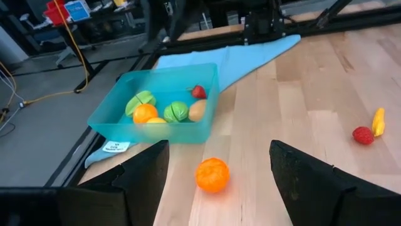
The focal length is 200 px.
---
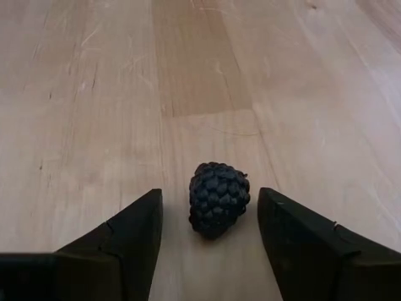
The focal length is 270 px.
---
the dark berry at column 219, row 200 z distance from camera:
9.3 cm
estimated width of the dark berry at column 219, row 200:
2.1 cm
